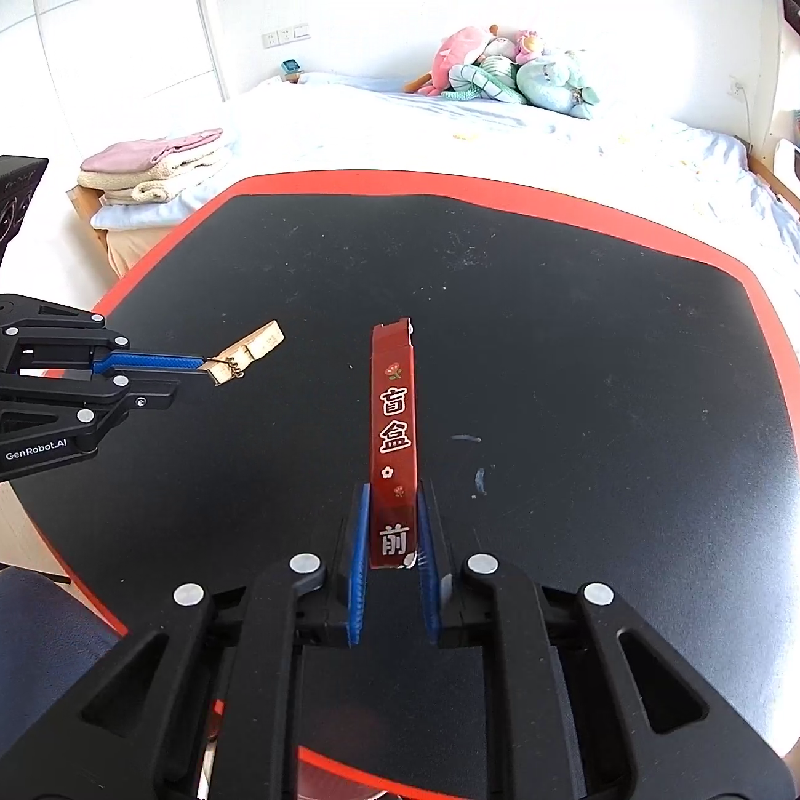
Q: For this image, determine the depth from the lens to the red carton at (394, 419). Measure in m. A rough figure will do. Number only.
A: 0.13
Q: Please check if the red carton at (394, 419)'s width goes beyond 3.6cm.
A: No
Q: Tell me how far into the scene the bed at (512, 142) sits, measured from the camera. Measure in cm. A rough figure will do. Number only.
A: 64
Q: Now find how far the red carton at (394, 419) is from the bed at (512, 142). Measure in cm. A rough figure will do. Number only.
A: 79
